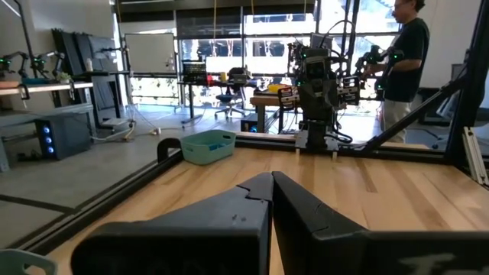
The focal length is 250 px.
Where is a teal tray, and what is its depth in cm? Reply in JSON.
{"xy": [208, 153], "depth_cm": 65.1}
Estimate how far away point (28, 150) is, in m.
2.984
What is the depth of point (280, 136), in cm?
88.5
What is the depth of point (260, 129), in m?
2.208
